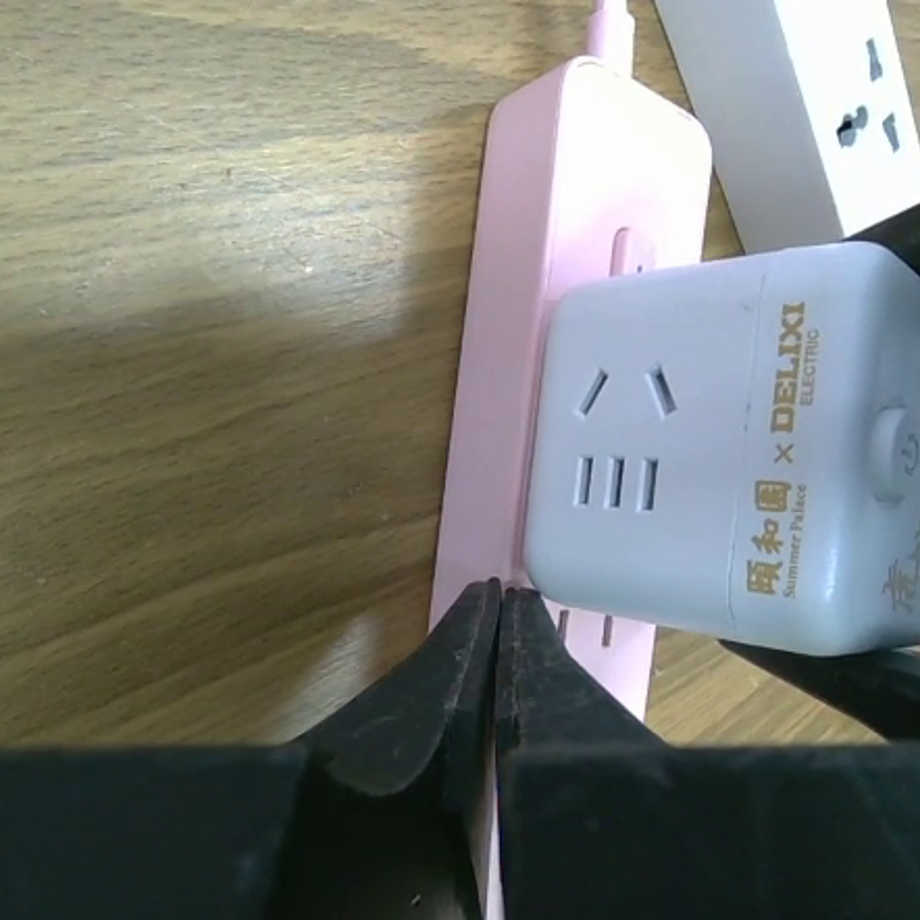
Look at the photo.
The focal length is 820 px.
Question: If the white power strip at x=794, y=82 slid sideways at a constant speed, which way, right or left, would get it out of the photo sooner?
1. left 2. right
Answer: 2

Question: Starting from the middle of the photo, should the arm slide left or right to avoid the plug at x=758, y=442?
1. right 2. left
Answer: 2

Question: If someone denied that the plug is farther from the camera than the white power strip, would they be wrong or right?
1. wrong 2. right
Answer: 2

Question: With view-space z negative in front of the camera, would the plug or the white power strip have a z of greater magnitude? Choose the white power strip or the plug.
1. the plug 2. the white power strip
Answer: 2

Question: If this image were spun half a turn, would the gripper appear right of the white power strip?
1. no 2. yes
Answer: 2

